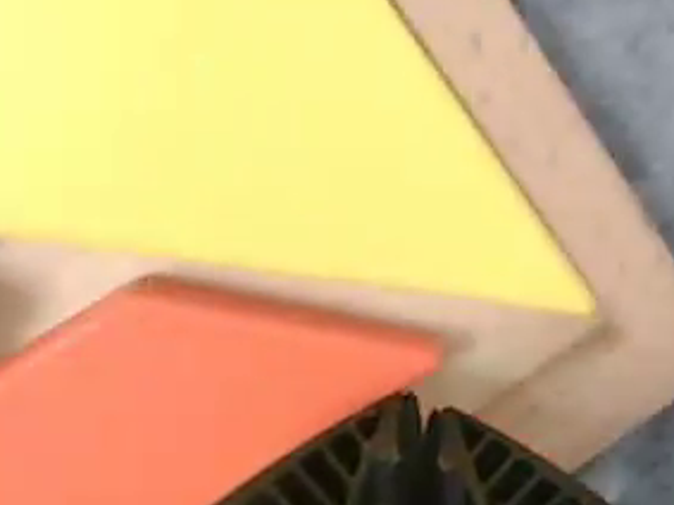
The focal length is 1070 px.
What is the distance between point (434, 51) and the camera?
114 millimetres

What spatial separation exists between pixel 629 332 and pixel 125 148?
5.9 centimetres

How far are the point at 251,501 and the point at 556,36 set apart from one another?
0.061m

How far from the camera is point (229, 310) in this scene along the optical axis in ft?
0.398

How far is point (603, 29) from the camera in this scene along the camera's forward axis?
0.121 metres

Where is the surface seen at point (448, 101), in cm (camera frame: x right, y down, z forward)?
(1.2, -1.6, 11.4)

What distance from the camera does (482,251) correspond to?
11.8cm

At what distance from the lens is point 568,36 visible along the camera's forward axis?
12.1cm

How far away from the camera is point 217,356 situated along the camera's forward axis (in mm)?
122

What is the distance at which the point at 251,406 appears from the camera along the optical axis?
0.124m

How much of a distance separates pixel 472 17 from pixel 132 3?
34 millimetres

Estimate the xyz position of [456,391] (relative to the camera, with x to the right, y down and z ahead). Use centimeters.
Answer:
(1.4, 1.6, 12.6)

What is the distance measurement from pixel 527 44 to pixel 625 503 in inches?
2.40

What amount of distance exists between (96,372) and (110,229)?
0.016 m

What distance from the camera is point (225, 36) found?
0.113m

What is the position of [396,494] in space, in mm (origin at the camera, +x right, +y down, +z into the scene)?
(6, 26, 114)

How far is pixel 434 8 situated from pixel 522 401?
4.6cm

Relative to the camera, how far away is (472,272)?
0.119m
